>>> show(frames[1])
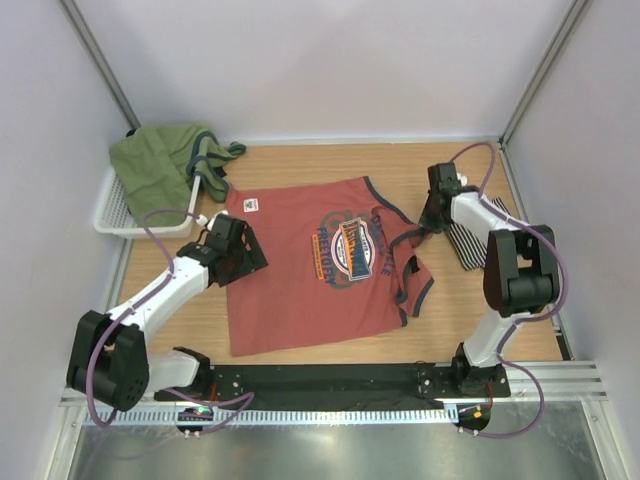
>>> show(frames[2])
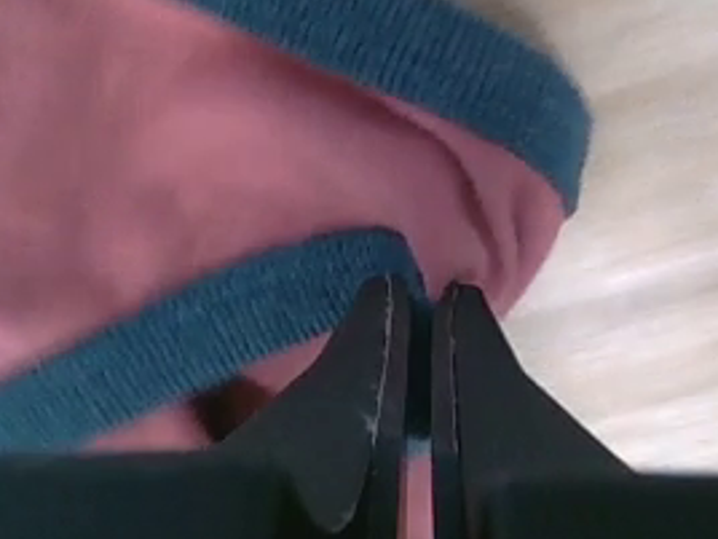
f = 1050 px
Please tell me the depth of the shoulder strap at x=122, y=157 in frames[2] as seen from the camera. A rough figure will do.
around 6in
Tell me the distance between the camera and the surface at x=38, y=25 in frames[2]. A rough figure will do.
around 6in
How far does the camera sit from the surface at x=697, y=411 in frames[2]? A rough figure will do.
around 7in
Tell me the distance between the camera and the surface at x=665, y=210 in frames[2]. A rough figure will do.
around 6in
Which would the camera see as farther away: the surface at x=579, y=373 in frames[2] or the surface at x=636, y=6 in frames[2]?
the surface at x=579, y=373 in frames[2]
